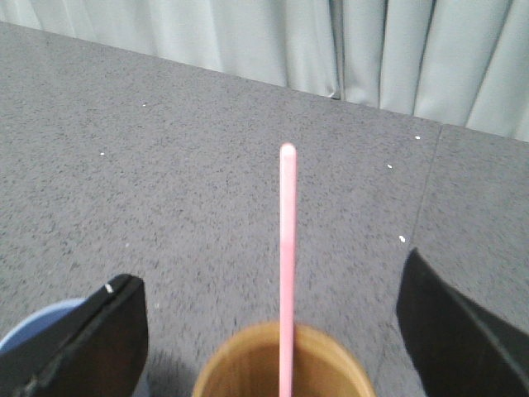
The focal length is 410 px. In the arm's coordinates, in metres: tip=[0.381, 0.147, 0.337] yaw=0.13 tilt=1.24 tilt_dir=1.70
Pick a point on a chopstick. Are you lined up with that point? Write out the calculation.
Chopstick: pixel (287, 265)
Going straight down, the gripper lands: below the picture
Error right in the picture ≈ 0.008 m
Error up in the picture ≈ 0.058 m
Picture right, in the arm's axes = (cos(yaw), sin(yaw)) = (cos(0.13), sin(0.13)) = (0.992, 0.130)
Picture up, in the arm's axes = (-sin(yaw), cos(yaw)) = (-0.130, 0.992)
Move = error right × picture right + error up × picture up = 0.008 × (0.992, 0.130) + 0.058 × (-0.130, 0.992) = (0.000, 0.059) m
New position = tip + move = (0.381, 0.147) + (0.000, 0.059) = (0.381, 0.206) m
Distance to move = √(0.000² + 0.059²) = 0.059 m
Lined up (within 0.02 m)? 0.059 ≥ 0.02, so no
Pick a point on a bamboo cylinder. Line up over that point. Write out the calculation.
Bamboo cylinder: pixel (248, 368)
Going straight down, the gripper lands: below the picture
Error right in the picture ≈ -0.014 m
Error up in the picture ≈ 0.035 m
Picture right, in the arm's axes = (cos(yaw), sin(yaw)) = (cos(0.13), sin(0.13)) = (0.992, 0.130)
Picture up, in the arm's axes = (-sin(yaw), cos(yaw)) = (-0.130, 0.992)
Move = error right × picture right + error up × picture up = -0.014 × (0.992, 0.130) + 0.035 × (-0.130, 0.992) = (-0.018, 0.033) m
New position = tip + move = (0.381, 0.147) + (-0.018, 0.033) = (0.363, 0.180) m
Distance to move = √((-0.018)² + 0.033²) = 0.038 m
Lined up before moving (within 0.02 m)? 0.038 ≥ 0.02, so no
